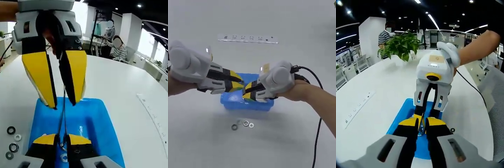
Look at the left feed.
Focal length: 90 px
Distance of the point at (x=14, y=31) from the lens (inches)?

2.6in

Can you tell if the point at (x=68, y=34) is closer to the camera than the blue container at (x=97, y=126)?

yep

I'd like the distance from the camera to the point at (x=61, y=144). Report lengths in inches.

5.1in

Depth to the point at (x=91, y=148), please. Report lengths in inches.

2.8in

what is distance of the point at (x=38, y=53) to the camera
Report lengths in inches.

2.6in

